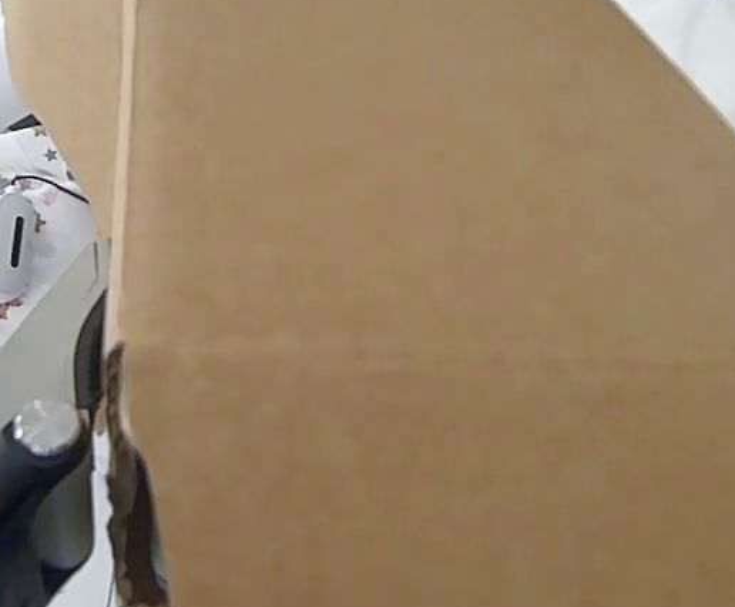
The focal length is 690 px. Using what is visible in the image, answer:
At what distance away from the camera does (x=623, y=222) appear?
0.270ft

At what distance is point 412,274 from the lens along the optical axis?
0.07 m

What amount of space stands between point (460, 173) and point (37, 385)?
0.06 metres

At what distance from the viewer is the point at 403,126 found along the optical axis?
0.277ft

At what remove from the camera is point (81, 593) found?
1.427 feet

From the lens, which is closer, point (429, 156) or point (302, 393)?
point (302, 393)

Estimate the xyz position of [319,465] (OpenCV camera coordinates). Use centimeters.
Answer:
(-0.4, 1.3, 5.7)

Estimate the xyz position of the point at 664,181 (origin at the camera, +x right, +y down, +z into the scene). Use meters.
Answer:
(0.033, -0.015, 0.088)

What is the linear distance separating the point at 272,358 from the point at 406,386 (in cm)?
1.2

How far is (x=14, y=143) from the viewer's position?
3.016 feet

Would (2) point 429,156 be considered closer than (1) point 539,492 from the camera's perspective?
No

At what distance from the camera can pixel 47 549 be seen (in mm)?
76

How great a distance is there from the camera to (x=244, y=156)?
75 mm

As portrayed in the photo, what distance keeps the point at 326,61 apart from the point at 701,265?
48 millimetres

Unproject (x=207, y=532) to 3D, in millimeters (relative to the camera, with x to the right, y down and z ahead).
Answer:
(-12, 17, 52)

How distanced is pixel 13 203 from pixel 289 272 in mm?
936

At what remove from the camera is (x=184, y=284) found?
2.44 inches

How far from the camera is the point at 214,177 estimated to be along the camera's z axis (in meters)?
0.07

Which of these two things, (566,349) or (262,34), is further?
(262,34)

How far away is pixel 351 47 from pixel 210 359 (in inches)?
2.13
